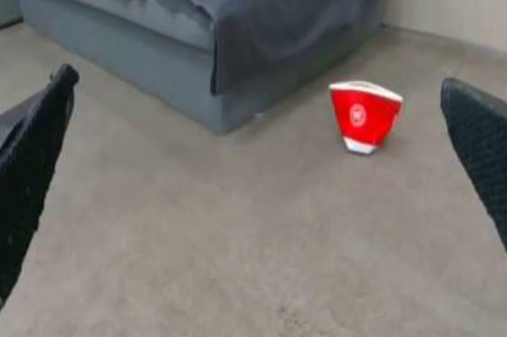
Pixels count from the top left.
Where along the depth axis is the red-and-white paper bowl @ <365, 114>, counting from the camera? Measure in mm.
909 mm
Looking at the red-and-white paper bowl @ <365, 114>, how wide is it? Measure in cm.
13.1 cm
